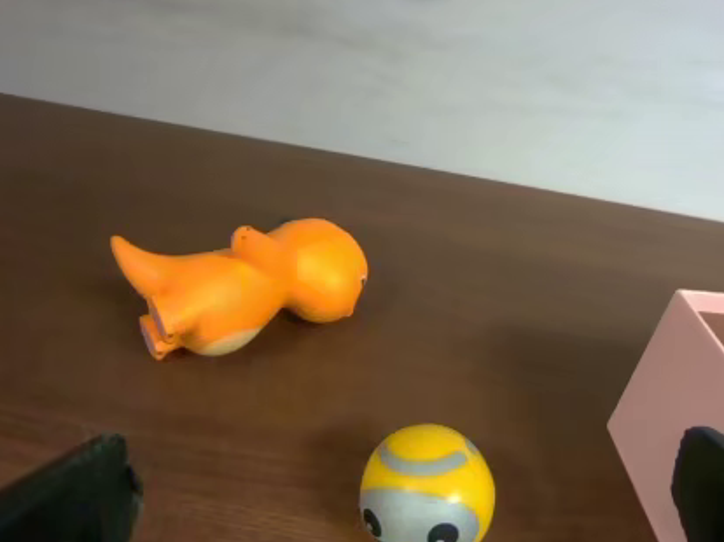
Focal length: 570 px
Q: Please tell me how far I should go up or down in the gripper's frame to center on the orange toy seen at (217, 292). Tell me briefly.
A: You'd move 7.8 centimetres down.
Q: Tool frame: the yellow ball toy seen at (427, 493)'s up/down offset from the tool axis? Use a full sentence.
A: Looking through the wrist camera, the vertical separation between the gripper's forward line and the yellow ball toy seen at (427, 493) is 11.0 centimetres down.
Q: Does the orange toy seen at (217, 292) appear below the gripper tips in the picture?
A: No.
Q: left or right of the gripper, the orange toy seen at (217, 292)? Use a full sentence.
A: In the photo, the orange toy seen at (217, 292) is found to the left of the gripper.
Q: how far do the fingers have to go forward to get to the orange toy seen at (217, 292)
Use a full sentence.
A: To be level with the orange toy seen at (217, 292), the gripper must still advance 19.6 centimetres.
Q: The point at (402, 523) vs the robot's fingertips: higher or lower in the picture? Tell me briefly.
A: The point at (402, 523) is lower in the picture.
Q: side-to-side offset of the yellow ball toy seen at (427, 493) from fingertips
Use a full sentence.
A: I need to move sideways to line up with the yellow ball toy seen at (427, 493), and the move is 0.7 centimetres right.
